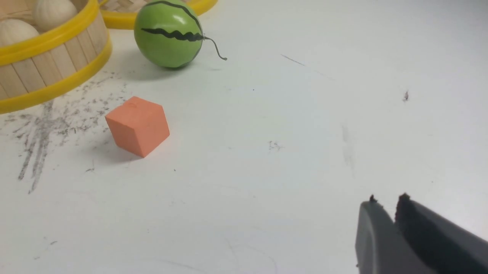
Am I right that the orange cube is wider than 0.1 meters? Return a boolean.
False

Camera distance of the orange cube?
About 0.296 meters.

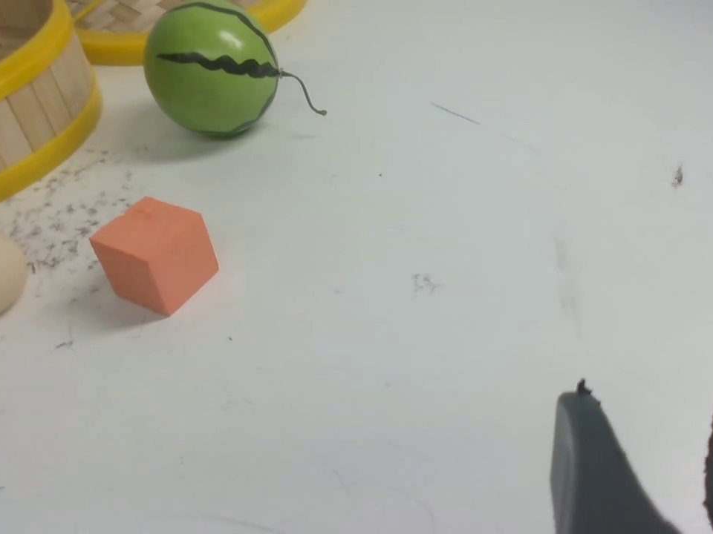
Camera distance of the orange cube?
About 0.293 meters.

